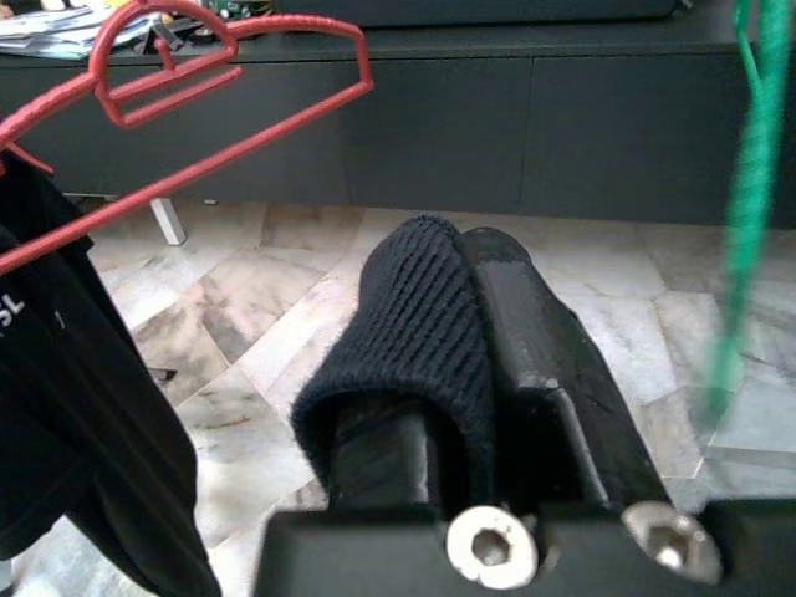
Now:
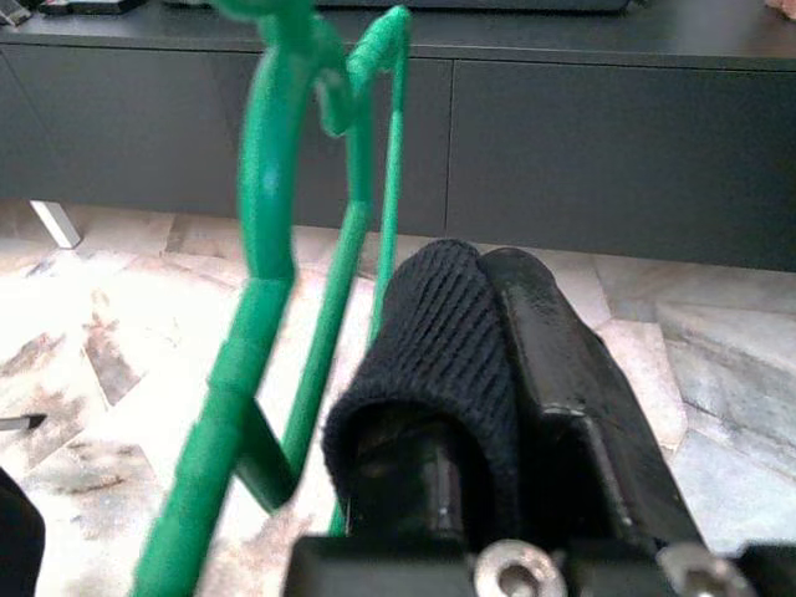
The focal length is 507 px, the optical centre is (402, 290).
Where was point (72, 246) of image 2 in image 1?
[179, 243]
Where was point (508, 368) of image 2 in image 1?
on the gripper
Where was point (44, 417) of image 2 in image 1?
[175, 372]
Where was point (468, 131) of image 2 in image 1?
[544, 116]
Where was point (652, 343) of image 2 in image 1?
[706, 309]
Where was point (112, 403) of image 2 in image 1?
[231, 362]
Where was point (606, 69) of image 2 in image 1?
[661, 58]
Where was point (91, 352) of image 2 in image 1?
[207, 324]
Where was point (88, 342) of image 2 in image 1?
[204, 316]
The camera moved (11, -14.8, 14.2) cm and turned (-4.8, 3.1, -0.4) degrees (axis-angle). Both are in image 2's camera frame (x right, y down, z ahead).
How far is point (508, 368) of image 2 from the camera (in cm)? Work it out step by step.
Match in image 1: it moves with the camera, so can't triangulate
Depth by eye ≈ 6.4 cm
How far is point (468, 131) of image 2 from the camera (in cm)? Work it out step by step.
Match in image 1: (544, 116)
Lens distortion: small
With the camera's turn undone = (544, 116) rotated by (4.8, -3.1, 0.4) degrees = (520, 71)
Disparity in y = 71 − 131 = -60 px
Pixels from centre = 71 − 290 = -219 px
Depth = (focal length × move down − pixels from centre × move ahead) / disparity = (507 × (-14.8) − (-219) × 14.2) / (-60) = (-7503.6 − (-3109.8)) / (-60) = -4393.8 / (-60) = 73.2 cm
